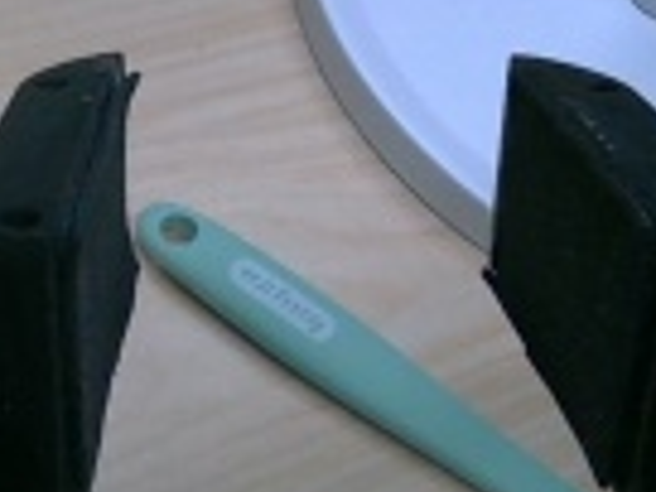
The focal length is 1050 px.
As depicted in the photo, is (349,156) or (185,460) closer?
(185,460)

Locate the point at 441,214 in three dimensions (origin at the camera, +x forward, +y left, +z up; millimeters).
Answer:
(247, -26, 8)

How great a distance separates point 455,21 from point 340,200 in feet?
0.205

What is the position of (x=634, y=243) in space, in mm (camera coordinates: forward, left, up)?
(85, -24, 0)

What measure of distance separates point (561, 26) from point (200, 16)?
0.097 meters

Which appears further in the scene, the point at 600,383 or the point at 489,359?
the point at 489,359

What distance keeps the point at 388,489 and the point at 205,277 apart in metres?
0.055

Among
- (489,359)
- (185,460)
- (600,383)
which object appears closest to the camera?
(600,383)

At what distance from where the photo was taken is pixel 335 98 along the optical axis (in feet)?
0.849

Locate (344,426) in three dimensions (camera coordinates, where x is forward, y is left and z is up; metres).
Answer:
(0.214, -0.003, -0.036)

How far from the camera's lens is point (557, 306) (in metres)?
0.101

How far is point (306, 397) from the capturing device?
0.215 metres

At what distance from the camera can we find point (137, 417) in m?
0.202

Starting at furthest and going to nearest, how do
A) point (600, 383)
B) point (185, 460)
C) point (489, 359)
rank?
point (489, 359) → point (185, 460) → point (600, 383)

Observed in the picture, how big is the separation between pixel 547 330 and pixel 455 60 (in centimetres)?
17.0

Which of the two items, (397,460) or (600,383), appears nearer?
(600,383)

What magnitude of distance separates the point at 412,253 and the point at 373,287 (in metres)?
0.014

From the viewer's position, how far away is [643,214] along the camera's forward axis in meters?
0.084

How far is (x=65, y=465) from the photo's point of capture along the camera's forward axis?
83mm

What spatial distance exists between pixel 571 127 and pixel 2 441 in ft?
0.184

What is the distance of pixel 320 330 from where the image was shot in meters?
0.214

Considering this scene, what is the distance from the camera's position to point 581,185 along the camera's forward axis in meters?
0.094

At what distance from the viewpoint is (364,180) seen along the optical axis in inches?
9.77
